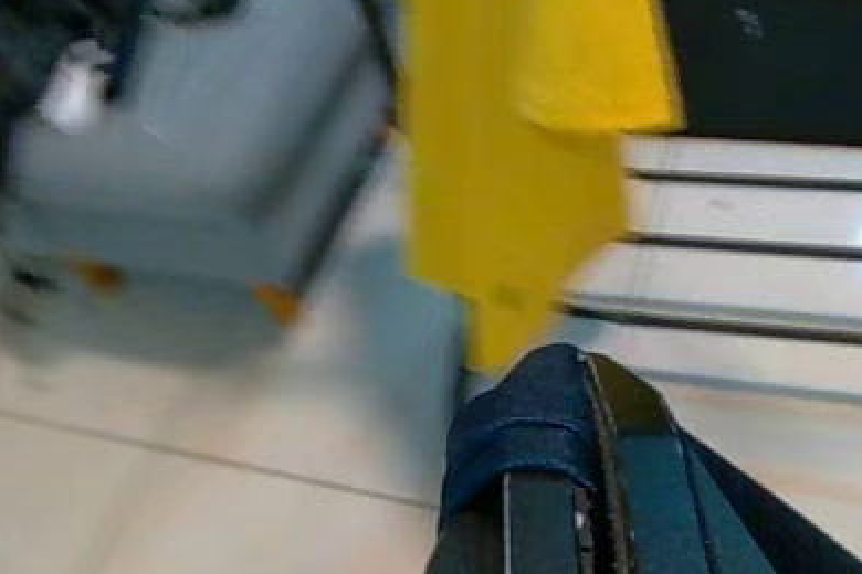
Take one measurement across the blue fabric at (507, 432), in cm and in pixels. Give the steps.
Actual size ≈ 1.5 cm
Edges: (448, 447), (594, 411)
Apparent size = sqrt((594 - 448)^2 + (447 - 411)^2) = 150 px
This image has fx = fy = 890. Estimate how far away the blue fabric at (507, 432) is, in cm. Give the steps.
Distance from the camera = focal length * actual size / apparent size = 890 * 1.5 / 150 = 8.9 cm
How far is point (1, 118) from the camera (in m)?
0.946
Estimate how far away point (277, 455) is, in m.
1.038
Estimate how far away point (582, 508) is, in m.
0.076
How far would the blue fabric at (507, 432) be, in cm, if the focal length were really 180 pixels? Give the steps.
Distance from the camera = focal length * actual size / apparent size = 180 * 1.5 / 150 = 1.8 cm
